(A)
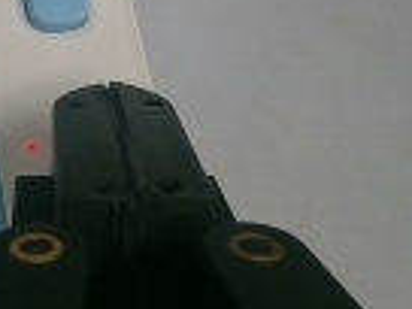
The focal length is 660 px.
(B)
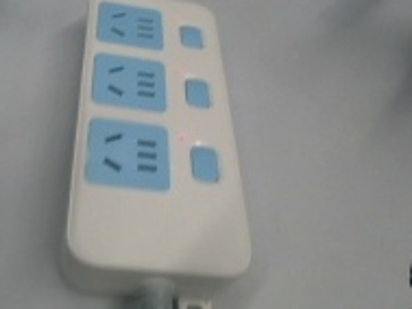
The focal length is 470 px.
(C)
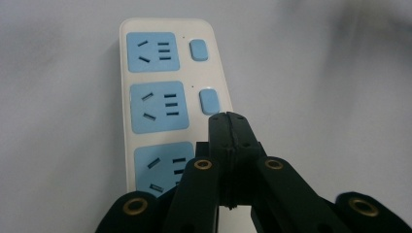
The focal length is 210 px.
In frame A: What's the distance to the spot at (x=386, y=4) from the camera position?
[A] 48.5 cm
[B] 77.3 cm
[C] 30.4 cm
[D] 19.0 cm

[D] 19.0 cm

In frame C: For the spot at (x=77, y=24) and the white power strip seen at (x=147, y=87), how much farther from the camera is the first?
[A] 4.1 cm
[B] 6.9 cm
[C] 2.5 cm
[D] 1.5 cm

[A] 4.1 cm

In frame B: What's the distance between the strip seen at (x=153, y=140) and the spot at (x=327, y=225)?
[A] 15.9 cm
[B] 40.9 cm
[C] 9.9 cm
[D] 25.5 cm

[C] 9.9 cm

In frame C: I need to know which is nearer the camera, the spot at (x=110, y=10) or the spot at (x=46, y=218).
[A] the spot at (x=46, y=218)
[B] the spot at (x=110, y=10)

[A] the spot at (x=46, y=218)

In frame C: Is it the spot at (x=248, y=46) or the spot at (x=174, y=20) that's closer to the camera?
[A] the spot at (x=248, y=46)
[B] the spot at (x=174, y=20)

[B] the spot at (x=174, y=20)

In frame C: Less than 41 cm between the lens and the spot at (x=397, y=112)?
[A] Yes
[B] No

[A] Yes

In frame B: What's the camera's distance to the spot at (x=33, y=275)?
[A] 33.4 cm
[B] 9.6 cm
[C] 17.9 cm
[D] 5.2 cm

[C] 17.9 cm

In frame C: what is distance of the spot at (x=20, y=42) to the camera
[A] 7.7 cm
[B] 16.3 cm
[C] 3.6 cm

[B] 16.3 cm

